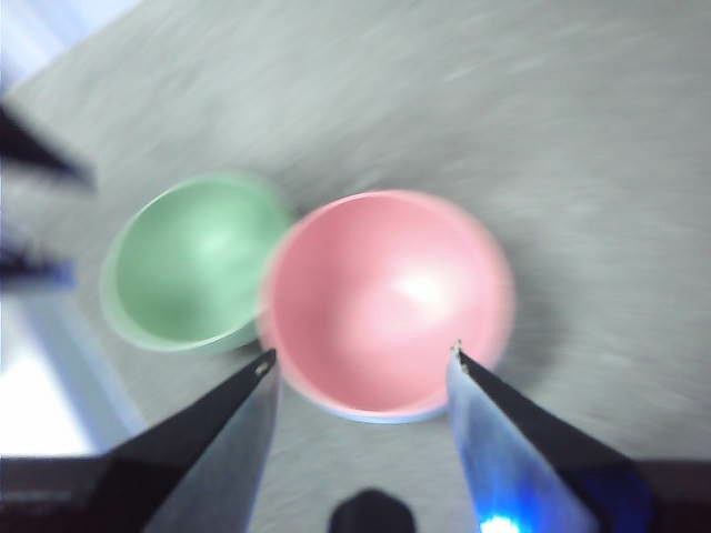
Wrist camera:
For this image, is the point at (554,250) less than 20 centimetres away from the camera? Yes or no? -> No.
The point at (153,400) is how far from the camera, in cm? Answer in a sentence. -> From the viewpoint of this photo, the point at (153,400) is 40.9 centimetres away.
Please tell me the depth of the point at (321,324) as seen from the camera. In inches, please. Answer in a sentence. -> The point at (321,324) lies at roughly 14.7 inches from the camera.
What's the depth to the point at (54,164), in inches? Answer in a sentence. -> The point at (54,164) has a depth from the camera of 11.2 inches.
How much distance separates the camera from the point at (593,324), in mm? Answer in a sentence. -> The z-distance from the camera to the point at (593,324) is 366 millimetres.
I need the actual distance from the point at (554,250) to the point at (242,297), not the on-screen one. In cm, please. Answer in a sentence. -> Going straight from the point at (554,250) to the point at (242,297) covers 26.3 centimetres.
